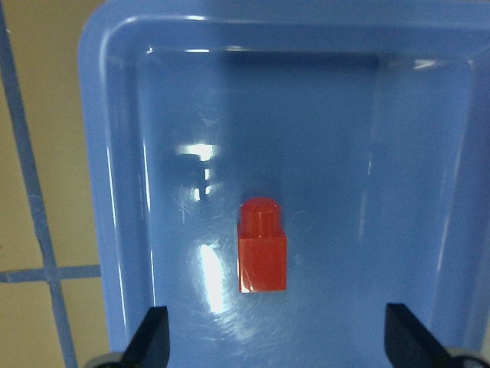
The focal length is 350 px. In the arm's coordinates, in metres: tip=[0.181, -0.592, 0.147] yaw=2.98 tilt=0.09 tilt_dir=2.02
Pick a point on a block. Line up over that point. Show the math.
Block: at (262, 247)
Where the gripper would land: (261, 255)
Offset right in the picture ≈ 0.000 m
Offset up in the picture ≈ 0.005 m
Picture right, in the arm's axes = (cos(yaw), sin(yaw)) = (cos(2.98), sin(2.98)) = (-0.987, 0.161)
Picture up, in the arm's axes = (-sin(yaw), cos(yaw)) = (-0.161, -0.987)
Move = offset right × picture right + offset up × picture up = 0.000 × (-0.987, 0.161) + 0.005 × (-0.161, -0.987) = (-0.001, -0.005) m
Target = tip + move = (0.181, -0.592) + (-0.001, -0.005) = (0.180, -0.597) m
Distance to move = √((-0.001)² + (-0.005)²) = 0.005 m
Lined up before moving (within 0.02 m)? 0.005 < 0.02, so yes
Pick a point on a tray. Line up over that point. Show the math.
Tray: at (123, 153)
Where the gripper would land: (261, 255)
Offset right in the picture ≈ -0.086 m
Offset up in the picture ≈ 0.066 m
Picture right, in the arm's axes = (cos(yaw), sin(yaw)) = (cos(2.98), sin(2.98)) = (-0.987, 0.161)
Picture up, in the arm's axes = (-sin(yaw), cos(yaw)) = (-0.161, -0.987)
Move = offset right × picture right + offset up × picture up = -0.086 × (-0.987, 0.161) + 0.066 × (-0.161, -0.987) = (0.074, -0.079) m
Target = tip + move = (0.181, -0.592) + (0.074, -0.079) = (0.255, -0.671) m
Distance to move = √(0.074² + (-0.079)²) = 0.108 m
Lined up before moving (within 0.02 m)? 0.108 ≥ 0.02, so no
